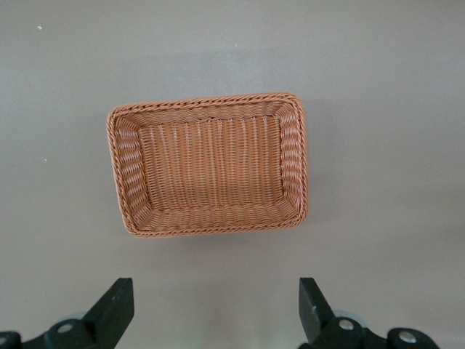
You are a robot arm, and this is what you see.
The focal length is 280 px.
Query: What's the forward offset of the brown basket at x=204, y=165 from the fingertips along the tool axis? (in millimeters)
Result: 390 millimeters.
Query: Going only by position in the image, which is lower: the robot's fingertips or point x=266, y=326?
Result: Point x=266, y=326.
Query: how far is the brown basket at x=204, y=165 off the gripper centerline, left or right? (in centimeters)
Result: Left: 4.9 centimeters.
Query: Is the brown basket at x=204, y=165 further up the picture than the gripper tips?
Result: Yes.
